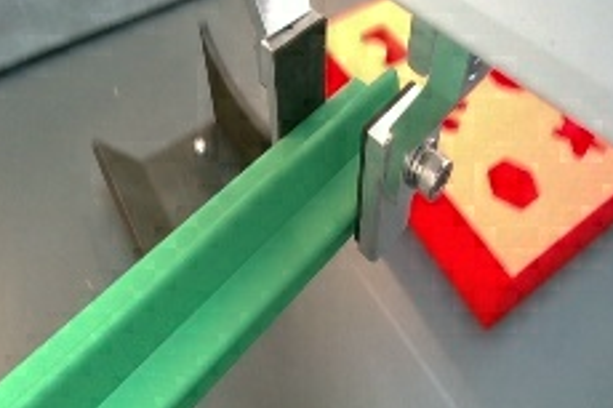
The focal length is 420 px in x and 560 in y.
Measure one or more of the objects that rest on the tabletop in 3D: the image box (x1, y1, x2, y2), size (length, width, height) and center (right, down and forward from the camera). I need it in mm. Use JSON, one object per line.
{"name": "dark metal bracket", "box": [93, 24, 272, 253], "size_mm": [105, 94, 58], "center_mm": [-93, -10, 322]}

